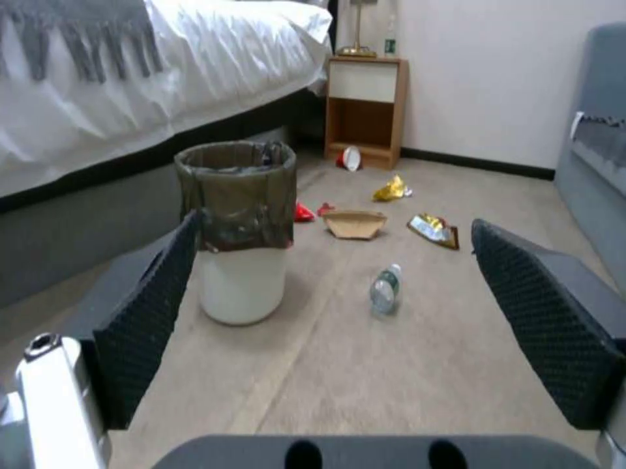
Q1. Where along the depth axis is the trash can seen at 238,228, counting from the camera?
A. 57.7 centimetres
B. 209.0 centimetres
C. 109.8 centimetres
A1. A

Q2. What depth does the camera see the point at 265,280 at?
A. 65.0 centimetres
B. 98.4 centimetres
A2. A

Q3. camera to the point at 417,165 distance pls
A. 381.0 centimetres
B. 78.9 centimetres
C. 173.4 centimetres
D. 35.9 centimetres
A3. C

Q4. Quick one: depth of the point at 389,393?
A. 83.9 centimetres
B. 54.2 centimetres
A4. B

